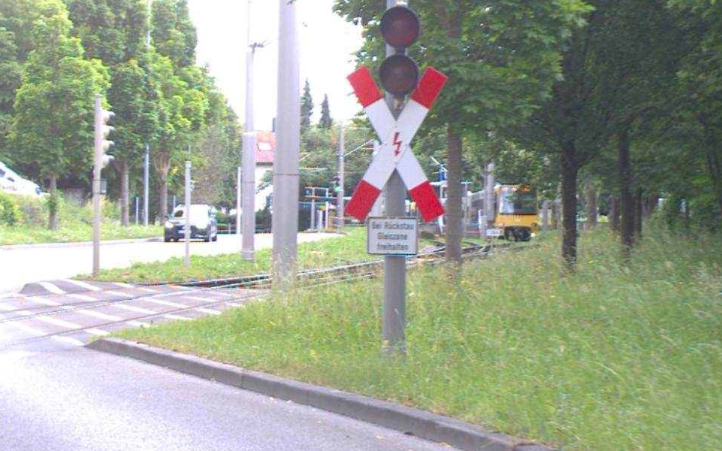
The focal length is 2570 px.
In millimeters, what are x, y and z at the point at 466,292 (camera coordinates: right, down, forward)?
(1122, 707, 27278)

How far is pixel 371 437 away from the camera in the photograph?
16513 millimetres

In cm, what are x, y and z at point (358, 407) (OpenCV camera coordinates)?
(-2, 130, 1858)

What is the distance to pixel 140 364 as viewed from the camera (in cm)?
2385

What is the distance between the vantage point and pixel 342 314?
79.5 ft

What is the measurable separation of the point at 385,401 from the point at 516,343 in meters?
3.63

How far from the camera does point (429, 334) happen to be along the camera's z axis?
891 inches

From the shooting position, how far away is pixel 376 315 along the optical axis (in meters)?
24.0

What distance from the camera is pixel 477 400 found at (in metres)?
16.9

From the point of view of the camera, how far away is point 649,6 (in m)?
36.3

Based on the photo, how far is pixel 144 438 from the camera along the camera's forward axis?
652 inches

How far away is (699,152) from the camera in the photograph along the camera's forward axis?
52.7 metres

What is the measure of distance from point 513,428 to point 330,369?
496 cm

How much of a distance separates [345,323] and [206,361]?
2.01 meters

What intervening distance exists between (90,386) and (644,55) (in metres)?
17.1

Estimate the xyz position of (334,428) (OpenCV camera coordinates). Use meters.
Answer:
(-0.18, 1.35, 17.21)

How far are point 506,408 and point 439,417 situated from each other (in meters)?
0.62
